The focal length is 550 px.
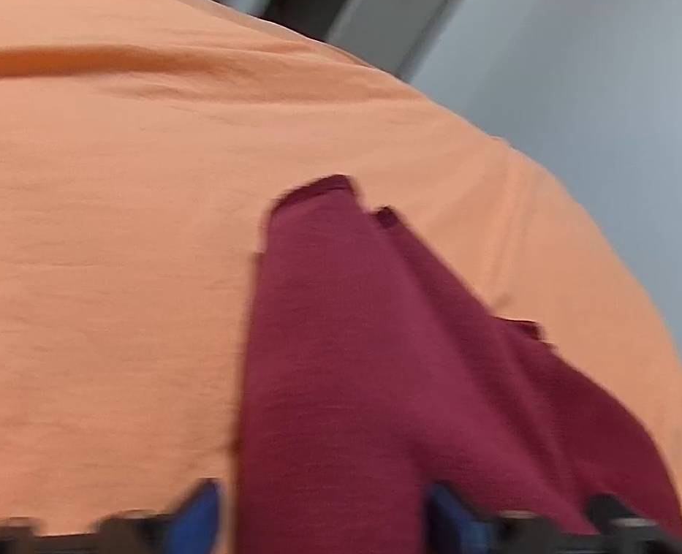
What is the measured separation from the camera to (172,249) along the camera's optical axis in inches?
9.47

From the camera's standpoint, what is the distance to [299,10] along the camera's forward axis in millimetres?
3569

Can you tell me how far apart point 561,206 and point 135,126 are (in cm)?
58.8

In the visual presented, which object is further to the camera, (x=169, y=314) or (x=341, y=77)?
(x=341, y=77)

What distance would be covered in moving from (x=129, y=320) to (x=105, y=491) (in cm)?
7.2

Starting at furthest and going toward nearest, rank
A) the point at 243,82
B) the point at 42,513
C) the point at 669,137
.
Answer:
the point at 669,137 → the point at 243,82 → the point at 42,513

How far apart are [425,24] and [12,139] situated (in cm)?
284.6

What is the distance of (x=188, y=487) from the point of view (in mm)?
158

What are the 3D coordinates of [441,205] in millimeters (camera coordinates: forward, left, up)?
(475, -88, 64)

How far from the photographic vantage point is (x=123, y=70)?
354mm

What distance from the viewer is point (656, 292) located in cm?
168.7

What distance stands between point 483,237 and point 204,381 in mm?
338

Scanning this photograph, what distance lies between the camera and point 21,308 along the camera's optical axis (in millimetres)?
173

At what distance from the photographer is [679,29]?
175.9 centimetres

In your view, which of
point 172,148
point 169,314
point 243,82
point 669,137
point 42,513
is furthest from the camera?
point 669,137

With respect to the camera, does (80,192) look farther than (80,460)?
Yes

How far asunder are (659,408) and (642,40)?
7.082 ft

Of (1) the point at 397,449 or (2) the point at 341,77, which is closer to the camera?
(1) the point at 397,449

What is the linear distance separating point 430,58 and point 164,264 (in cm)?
293.9

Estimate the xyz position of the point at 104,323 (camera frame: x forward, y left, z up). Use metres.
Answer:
(0.189, 0.087, -0.015)

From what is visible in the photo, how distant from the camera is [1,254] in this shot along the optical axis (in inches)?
7.31

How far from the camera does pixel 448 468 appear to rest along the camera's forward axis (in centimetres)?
14.2

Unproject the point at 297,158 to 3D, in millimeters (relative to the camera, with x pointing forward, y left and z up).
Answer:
(389, 31, 86)
